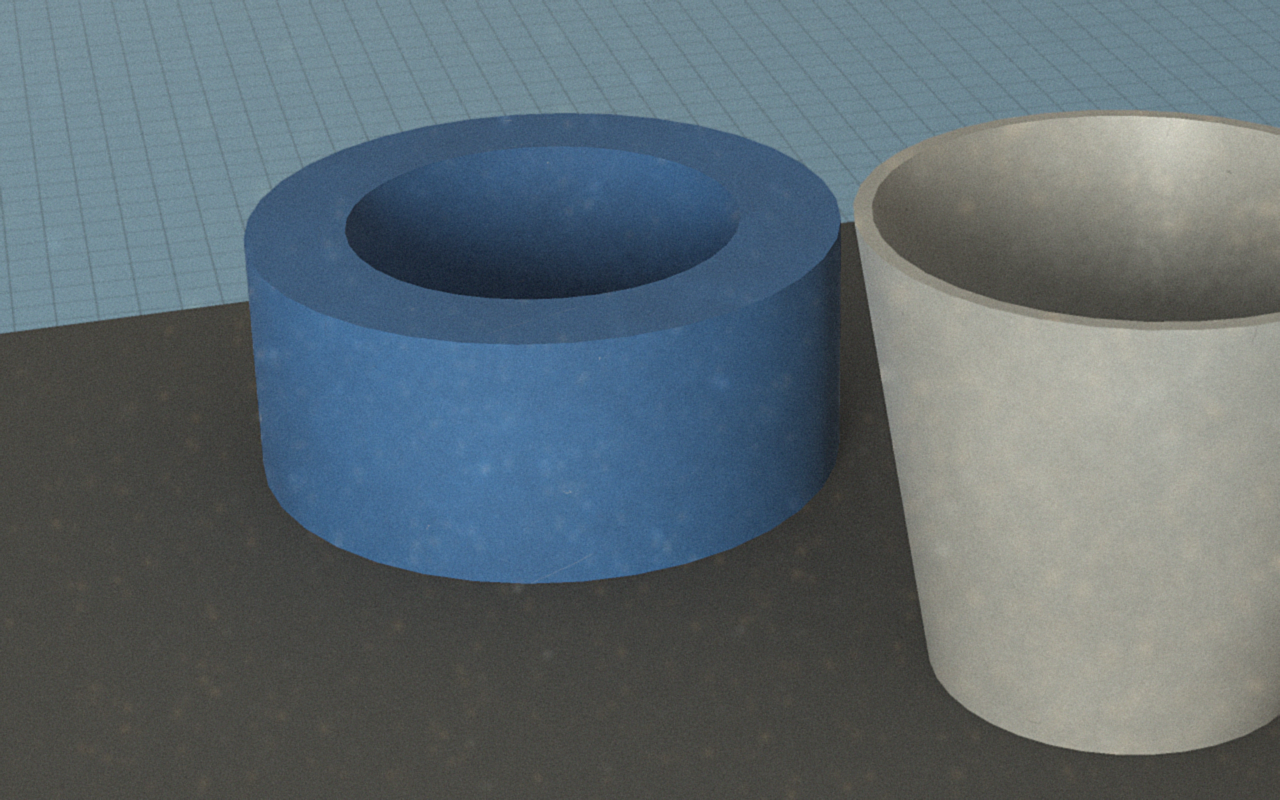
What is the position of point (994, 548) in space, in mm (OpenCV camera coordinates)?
(56, 24, 471)

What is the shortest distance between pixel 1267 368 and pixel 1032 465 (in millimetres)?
39

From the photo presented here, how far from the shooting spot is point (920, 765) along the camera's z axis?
483 mm

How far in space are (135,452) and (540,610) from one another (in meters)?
0.106

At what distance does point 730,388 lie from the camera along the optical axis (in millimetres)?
535

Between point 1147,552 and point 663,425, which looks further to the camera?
point 663,425

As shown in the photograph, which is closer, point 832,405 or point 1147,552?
point 1147,552

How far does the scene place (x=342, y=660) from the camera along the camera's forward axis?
51.7 centimetres

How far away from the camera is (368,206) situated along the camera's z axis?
0.585m

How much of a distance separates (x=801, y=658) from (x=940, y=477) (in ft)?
0.184

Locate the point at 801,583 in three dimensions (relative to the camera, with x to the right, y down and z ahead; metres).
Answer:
(0.029, 0.033, 0.537)

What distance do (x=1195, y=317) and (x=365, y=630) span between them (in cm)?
15.7

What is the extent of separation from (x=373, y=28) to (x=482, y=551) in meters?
2.316

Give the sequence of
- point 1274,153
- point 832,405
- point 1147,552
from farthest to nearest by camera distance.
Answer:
point 832,405 → point 1274,153 → point 1147,552

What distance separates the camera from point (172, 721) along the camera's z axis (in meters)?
0.500

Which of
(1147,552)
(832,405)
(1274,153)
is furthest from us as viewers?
(832,405)

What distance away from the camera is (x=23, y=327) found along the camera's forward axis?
2.215 m

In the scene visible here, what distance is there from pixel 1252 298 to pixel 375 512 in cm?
16.2

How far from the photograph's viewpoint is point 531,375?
0.521m

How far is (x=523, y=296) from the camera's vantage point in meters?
0.618

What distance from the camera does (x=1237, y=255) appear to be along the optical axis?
1.688 feet

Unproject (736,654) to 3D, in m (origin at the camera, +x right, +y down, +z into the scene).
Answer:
(0.017, 0.044, 0.516)

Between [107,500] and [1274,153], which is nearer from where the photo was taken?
[1274,153]
